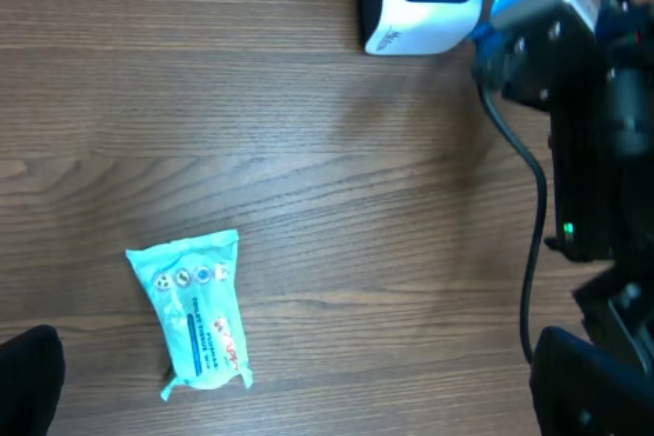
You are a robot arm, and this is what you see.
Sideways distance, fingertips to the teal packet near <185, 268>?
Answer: Best guess: 3.3 in to the left.
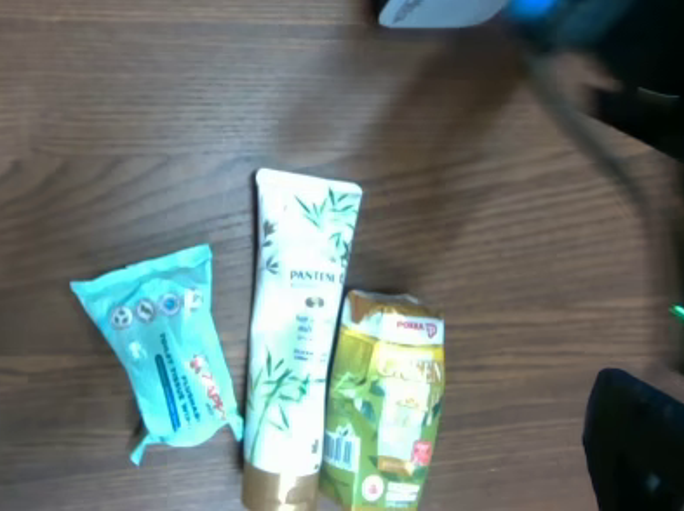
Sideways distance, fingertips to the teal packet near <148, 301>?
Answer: Best guess: 3.1 in to the left.
